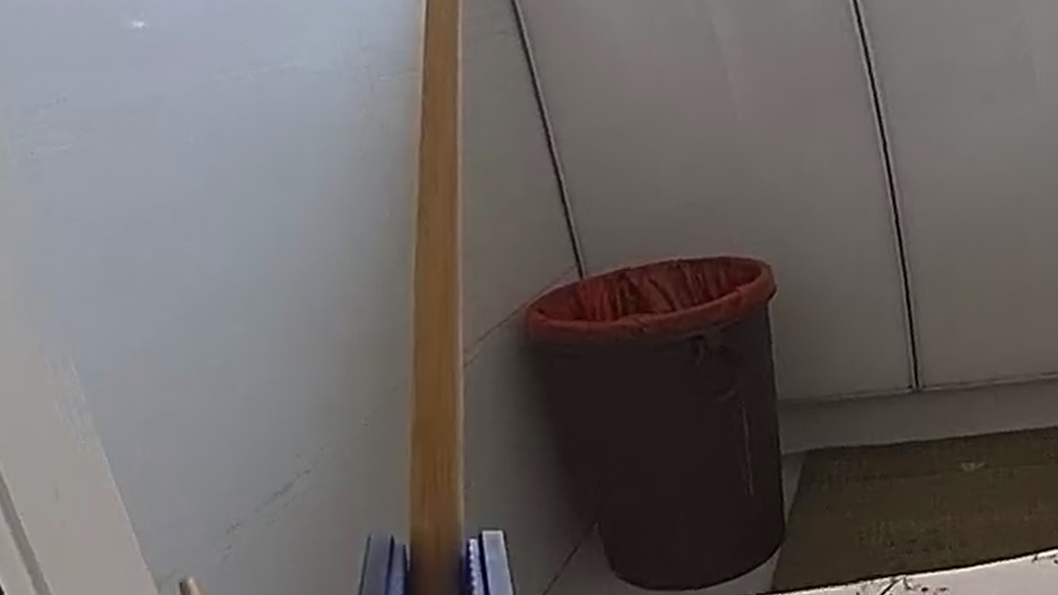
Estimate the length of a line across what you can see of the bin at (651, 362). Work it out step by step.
Actual span: about 22.8 cm
Edges: (556, 429), (776, 420)
Span in pixels = sqrt((776 - 556)^2 + (429 - 420)^2) = 220 px
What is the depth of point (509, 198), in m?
1.061
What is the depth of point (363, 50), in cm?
83.9
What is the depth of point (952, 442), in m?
1.050
